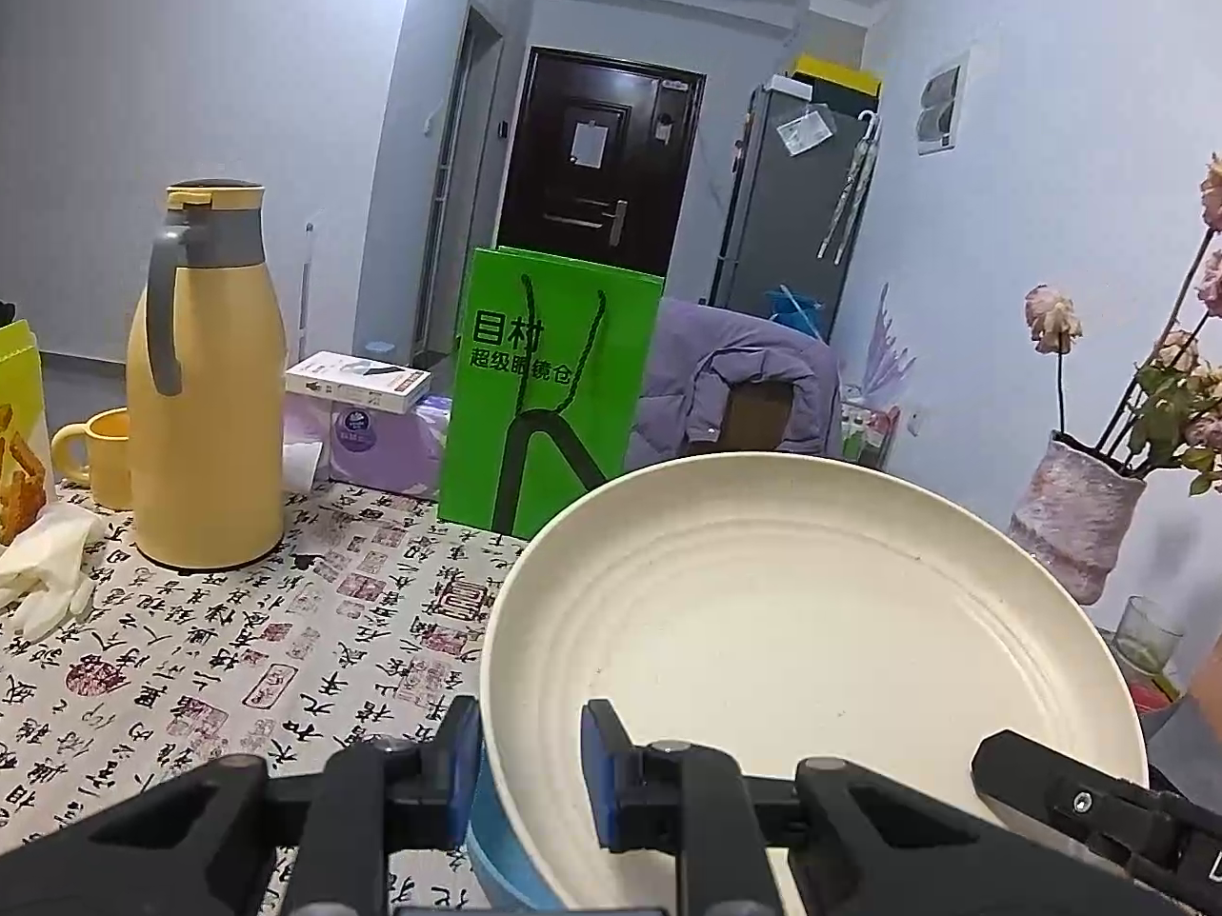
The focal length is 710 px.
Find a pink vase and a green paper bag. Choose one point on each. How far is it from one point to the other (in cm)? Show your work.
Pink vase: at (1074, 509), depth ≈ 57.0 cm
Green paper bag: at (550, 333), depth ≈ 63.6 cm
Gap in the image plane ≈ 55.7 cm
Depth gap = 63.6 - 57.0 = 6.6 cm
Distance = √(gap in the image plane² + depth gap²) = √(55.7² + 6.6²) = 56.1 cm
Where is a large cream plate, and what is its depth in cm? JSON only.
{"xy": [763, 608], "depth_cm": 21.5}
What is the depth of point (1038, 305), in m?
0.565
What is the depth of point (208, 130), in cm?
252.0
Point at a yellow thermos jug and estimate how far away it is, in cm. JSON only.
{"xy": [207, 350], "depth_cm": 48.7}
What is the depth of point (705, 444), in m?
1.327
